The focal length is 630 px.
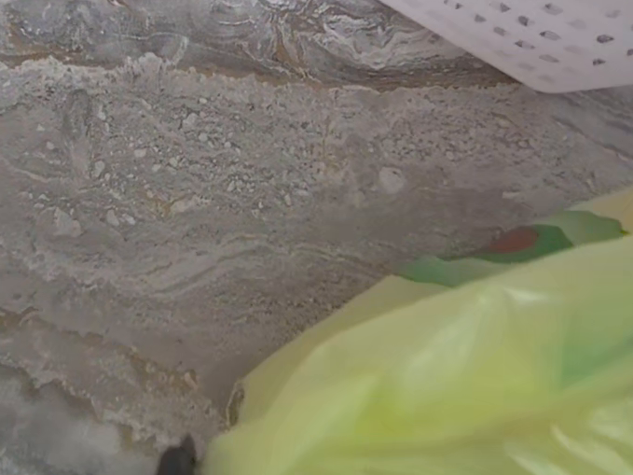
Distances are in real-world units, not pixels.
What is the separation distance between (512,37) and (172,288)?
15.2cm

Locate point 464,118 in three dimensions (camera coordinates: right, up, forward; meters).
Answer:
(0.060, 0.048, 0.275)

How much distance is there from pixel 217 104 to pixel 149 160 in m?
0.034

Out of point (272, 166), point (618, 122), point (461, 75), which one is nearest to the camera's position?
point (272, 166)

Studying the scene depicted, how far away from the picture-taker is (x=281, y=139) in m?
0.238

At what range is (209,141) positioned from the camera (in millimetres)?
226

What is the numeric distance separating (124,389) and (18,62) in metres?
0.109

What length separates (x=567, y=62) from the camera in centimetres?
24.9

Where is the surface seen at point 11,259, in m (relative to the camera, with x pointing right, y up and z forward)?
(-0.098, -0.007, 0.192)

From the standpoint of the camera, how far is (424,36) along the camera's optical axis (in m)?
0.275

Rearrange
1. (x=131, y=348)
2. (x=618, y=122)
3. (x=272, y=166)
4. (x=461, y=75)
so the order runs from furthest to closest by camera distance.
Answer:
(x=618, y=122) > (x=461, y=75) > (x=272, y=166) > (x=131, y=348)

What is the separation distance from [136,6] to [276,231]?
9.5cm

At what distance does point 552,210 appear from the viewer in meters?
0.283

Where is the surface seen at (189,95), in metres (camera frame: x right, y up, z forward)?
(-0.048, 0.049, 0.226)

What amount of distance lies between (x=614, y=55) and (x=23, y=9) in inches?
8.17

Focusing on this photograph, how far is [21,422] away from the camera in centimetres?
18.7

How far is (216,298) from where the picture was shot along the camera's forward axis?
0.716ft

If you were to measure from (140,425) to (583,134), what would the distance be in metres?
0.218

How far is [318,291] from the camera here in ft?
0.768

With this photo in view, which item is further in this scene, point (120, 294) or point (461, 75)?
point (461, 75)

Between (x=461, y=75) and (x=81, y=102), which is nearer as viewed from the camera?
(x=81, y=102)

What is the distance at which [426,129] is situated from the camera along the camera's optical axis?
0.873 feet
